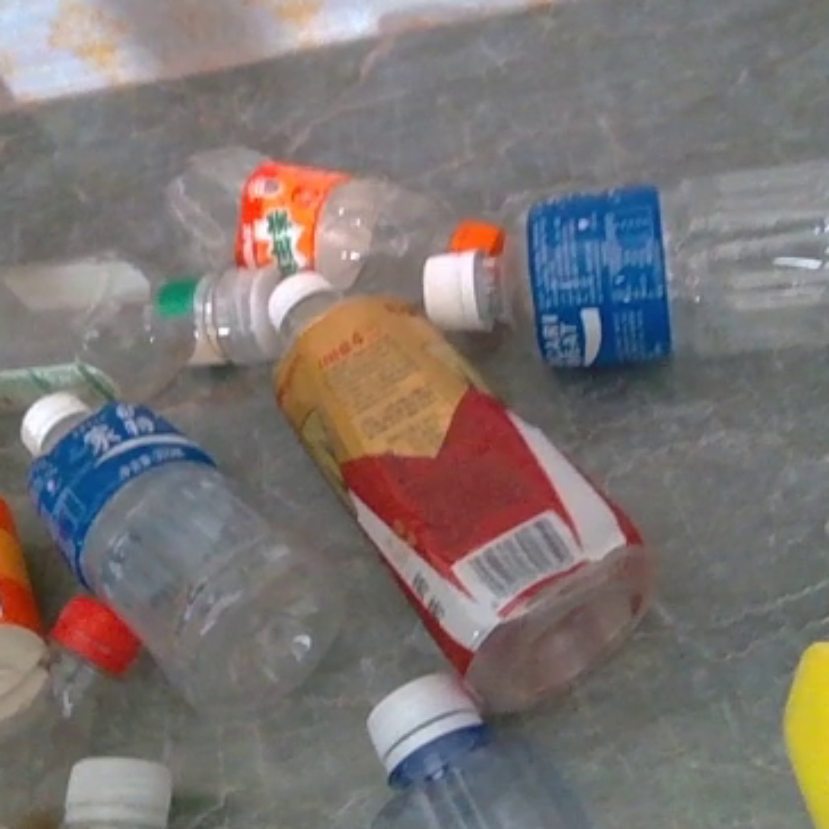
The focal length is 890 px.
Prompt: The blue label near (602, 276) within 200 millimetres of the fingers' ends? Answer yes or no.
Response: No.

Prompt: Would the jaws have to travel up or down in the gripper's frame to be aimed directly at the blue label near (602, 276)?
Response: Move down.

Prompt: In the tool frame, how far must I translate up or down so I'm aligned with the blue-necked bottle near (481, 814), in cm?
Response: You'd move 14.7 centimetres down.

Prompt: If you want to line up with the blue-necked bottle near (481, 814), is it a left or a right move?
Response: Easy: right.

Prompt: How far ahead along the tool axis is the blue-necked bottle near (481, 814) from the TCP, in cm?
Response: Estimated 9.3 centimetres.

